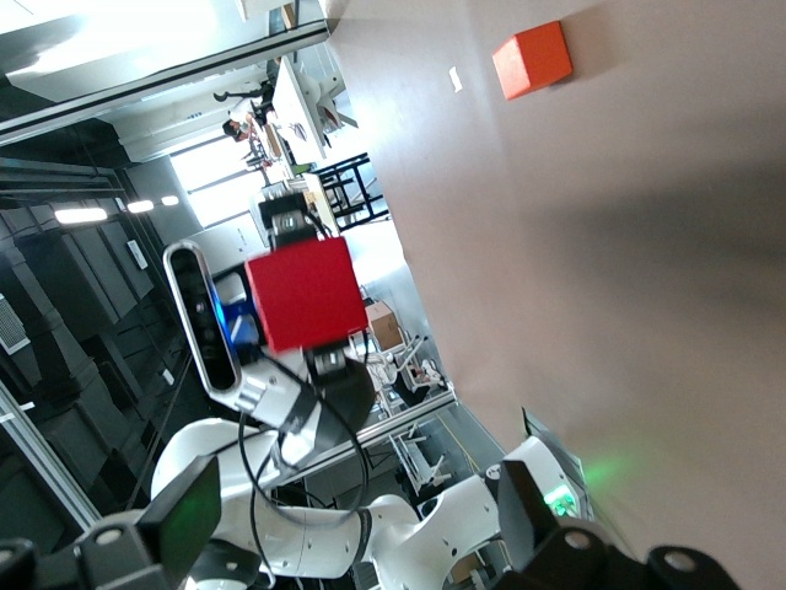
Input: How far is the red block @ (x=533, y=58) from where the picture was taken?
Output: 43.4 cm
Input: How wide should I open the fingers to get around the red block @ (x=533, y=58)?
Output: 6.6 cm
